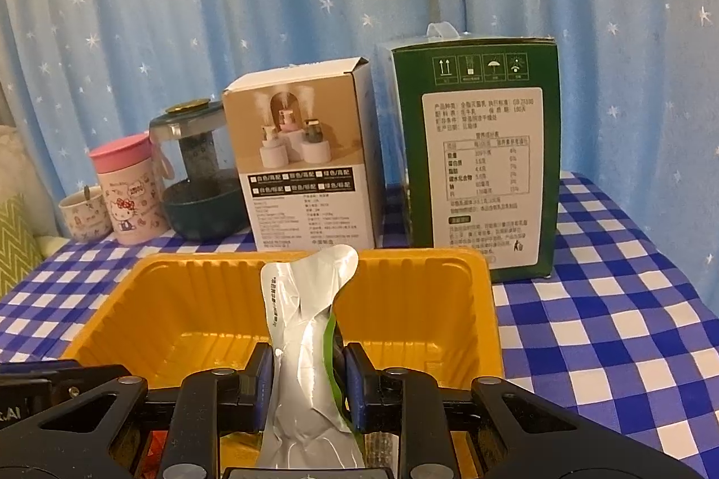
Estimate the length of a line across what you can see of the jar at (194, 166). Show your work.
True size ≈ 17.3 cm
Edges: (180, 103), (212, 240)
Apparent size = √((212 − 180)² + (240 − 103)²) = 141 px
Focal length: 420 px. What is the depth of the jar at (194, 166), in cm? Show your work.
Depth = focal length × true size / apparent size = 420 × 17.3 / 141 = 51.5 cm
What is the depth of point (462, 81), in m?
0.267
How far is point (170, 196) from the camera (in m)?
0.524
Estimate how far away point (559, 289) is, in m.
0.316
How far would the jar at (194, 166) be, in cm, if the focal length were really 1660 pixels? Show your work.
Depth = focal length × true size / apparent size = 1660 × 17.3 / 141 = 203.7 cm
